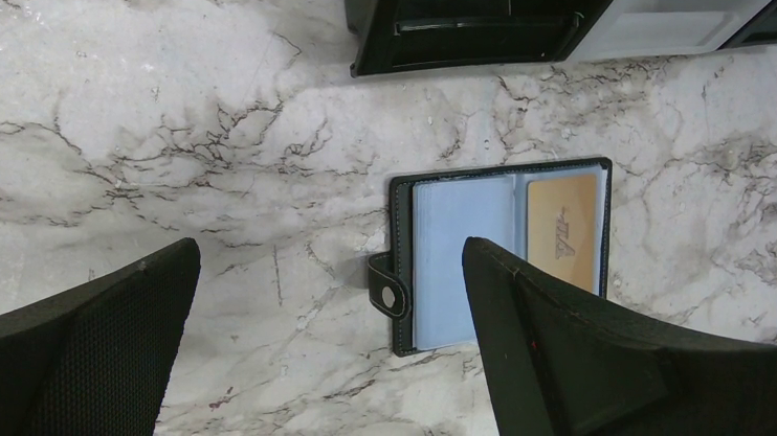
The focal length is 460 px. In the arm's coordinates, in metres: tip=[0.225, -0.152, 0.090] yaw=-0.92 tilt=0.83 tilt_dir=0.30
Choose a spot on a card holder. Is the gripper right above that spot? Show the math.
Card holder: at (454, 205)
Spot straight below the gripper: (278, 211)
Gap right in the image ≈ 0.097 m
Gap up in the image ≈ -0.001 m
Image right, in the arm's axes = (cos(yaw), sin(yaw)) = (cos(-0.92), sin(-0.92)) = (0.606, -0.796)
Image up, in the arm's axes = (-sin(yaw), cos(yaw)) = (0.796, 0.606)
Move = gap right * image right + gap up * image up = 0.097 * (0.606, -0.796) + (-0.001) * (0.796, 0.606) = (0.058, -0.078) m
Goal = tip + move = (0.225, -0.152) + (0.058, -0.078) = (0.283, -0.230) m
Length of the move = sqrt(0.058^2 + (-0.078)^2) = 0.097 m
Lined up (within 0.02 m)? 0.097 >= 0.02, so no
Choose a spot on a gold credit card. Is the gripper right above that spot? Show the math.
Gold credit card: at (562, 198)
Spot straight below the gripper: (278, 211)
Gap right in the image ≈ 0.172 m
Gap up in the image ≈ 0.000 m
Image right, in the arm's axes = (cos(yaw), sin(yaw)) = (cos(-0.92), sin(-0.92)) = (0.606, -0.796)
Image up, in the arm's axes = (-sin(yaw), cos(yaw)) = (0.796, 0.606)
Move = gap right * image right + gap up * image up = 0.172 * (0.606, -0.796) + 0.000 * (0.796, 0.606) = (0.104, -0.137) m
Goal = tip + move = (0.225, -0.152) + (0.104, -0.137) = (0.329, -0.289) m
Length of the move = sqrt(0.104^2 + (-0.137)^2) = 0.172 m
Lined up (within 0.02 m)? 0.172 >= 0.02, so no
